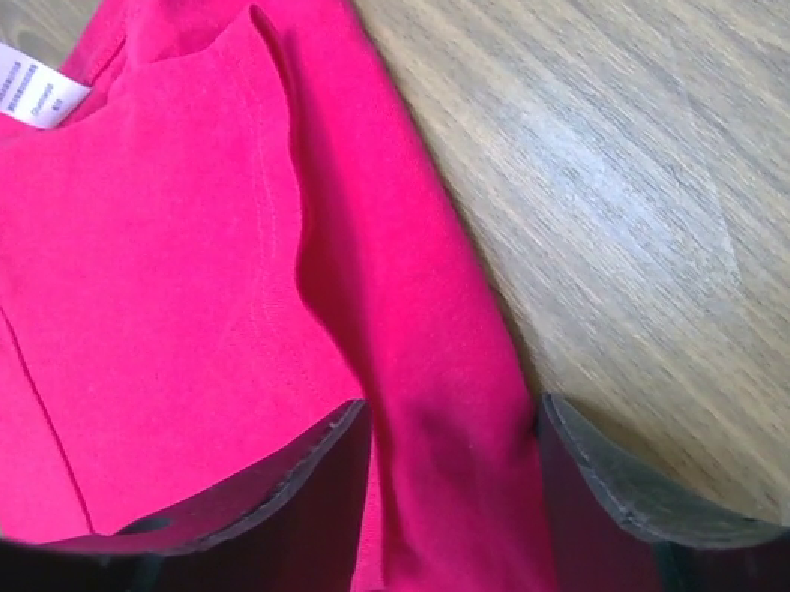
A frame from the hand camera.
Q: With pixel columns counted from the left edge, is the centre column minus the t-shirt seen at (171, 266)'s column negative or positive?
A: positive
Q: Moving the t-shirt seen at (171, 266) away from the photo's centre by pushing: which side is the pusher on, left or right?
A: right
